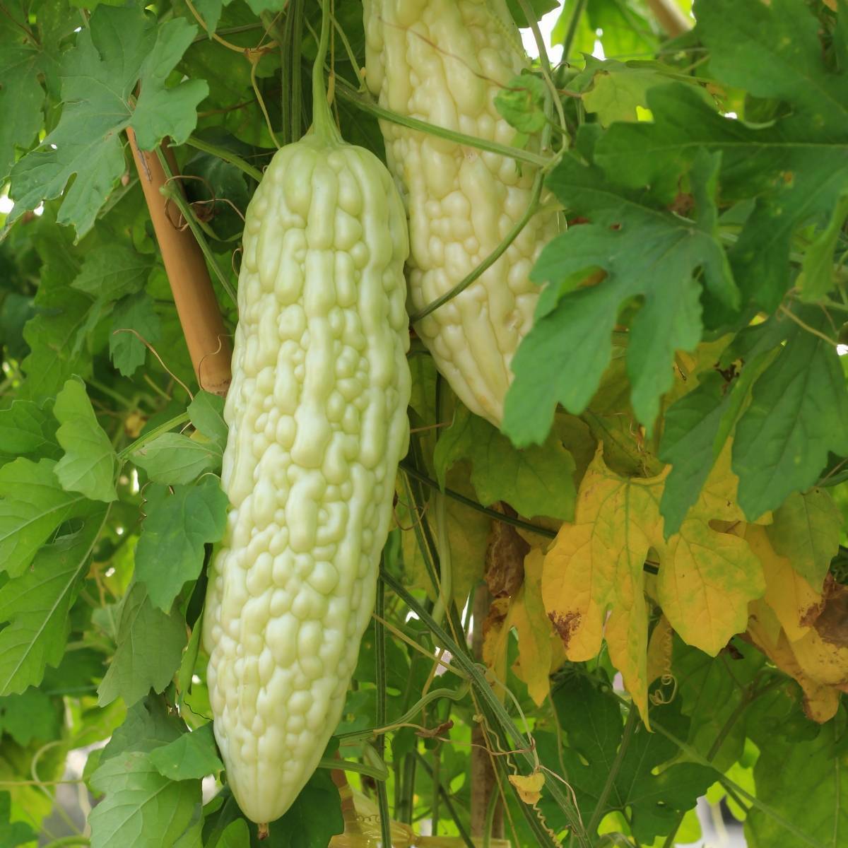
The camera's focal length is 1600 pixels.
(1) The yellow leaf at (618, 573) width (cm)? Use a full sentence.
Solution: Measured across, the yellow leaf at (618, 573) comes to 9.0 cm.
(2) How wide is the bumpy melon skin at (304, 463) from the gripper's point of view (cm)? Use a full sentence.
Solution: The bumpy melon skin at (304, 463) measures 6.5 cm across.
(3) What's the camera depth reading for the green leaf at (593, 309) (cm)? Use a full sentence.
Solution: By my estimate, the green leaf at (593, 309) is 55.2 cm from the camera.
